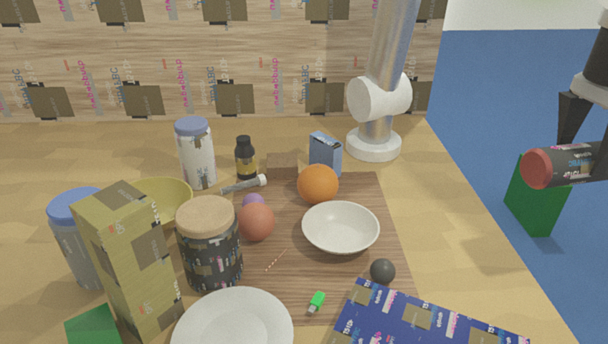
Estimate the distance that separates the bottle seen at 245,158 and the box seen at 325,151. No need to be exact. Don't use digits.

Seventeen centimetres

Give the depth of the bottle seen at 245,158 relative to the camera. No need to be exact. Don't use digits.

Eighty centimetres

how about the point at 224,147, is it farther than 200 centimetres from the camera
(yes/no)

No

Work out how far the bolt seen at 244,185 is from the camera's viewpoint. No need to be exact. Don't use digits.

Seventy-nine centimetres

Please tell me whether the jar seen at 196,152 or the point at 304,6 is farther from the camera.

The point at 304,6

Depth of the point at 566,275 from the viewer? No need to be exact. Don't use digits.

One hundred fifty-four centimetres

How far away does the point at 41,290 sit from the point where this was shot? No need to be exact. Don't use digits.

Fifty-nine centimetres

